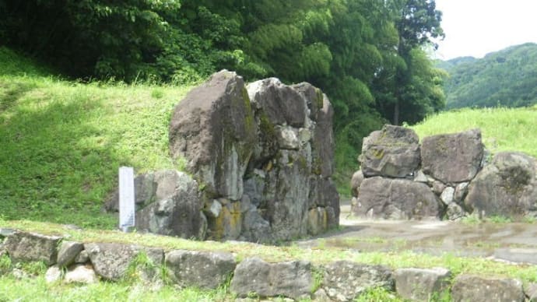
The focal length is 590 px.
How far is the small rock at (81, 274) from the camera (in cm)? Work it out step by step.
Edges: (63, 278), (98, 279)
True size ≈ 27.9 cm
Size in pixels = √((98 - 63)² + (279 - 278)²) = 35 px
Distance from the camera = focal length · true size / size in pixels = 590 · 27.9 / 35 = 470.3 cm
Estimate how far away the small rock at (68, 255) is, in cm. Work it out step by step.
Edges: (78, 241), (58, 267)
True size ≈ 25.6 cm
Size in pixels = √((78 - 58)² + (267 - 241)²) = 33 px
Distance from the camera = focal length · true size / size in pixels = 590 · 25.6 / 33 = 457.7 cm
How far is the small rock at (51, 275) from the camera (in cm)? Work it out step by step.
Edges: (44, 274), (61, 274)
True size ≈ 13.6 cm
Size in pixels = 61 - 44 = 17 px
Distance from the camera = focal length · true size / size in pixels = 590 · 13.6 / 17 = 472.0 cm
